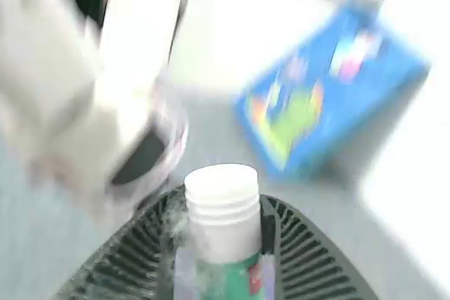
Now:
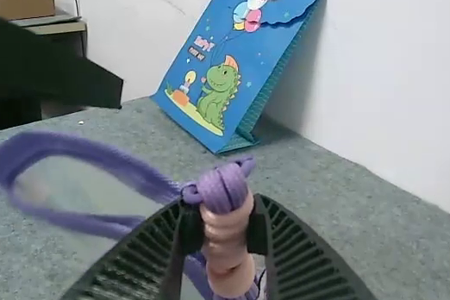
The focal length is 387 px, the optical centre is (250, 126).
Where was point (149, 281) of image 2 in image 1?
on the gripper
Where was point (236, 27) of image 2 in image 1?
[333, 64]
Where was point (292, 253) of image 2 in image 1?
on the gripper
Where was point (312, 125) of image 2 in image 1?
[369, 178]
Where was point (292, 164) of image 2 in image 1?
[339, 208]
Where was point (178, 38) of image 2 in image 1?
[271, 48]
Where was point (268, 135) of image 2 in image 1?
[325, 171]
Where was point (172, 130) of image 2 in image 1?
[241, 134]
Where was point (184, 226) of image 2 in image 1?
on the gripper
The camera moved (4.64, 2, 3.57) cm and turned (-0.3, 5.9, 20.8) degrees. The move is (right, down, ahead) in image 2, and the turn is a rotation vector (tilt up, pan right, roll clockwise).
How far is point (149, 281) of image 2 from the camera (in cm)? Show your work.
In image 1: it moves with the camera, so can't triangulate
Estimated depth ~ 8.7 cm
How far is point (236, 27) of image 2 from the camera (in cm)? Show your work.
In image 1: (333, 64)
Lens distortion: small
Without the rotation = (333, 64) rotated by (0.3, -5.9, -20.8) degrees = (266, 45)
Parallax in x = 266 - 236 = 30 px
Pixels from centre = 266 - 250 = 16 px
Depth = (focal length * move right - pixels from centre * move ahead) / parallax = (387 * 4.64 - 16 * 3.57) / 30 = (1795.68 - 57.12) / 30 = 1738.56 / 30 = 58.0 cm
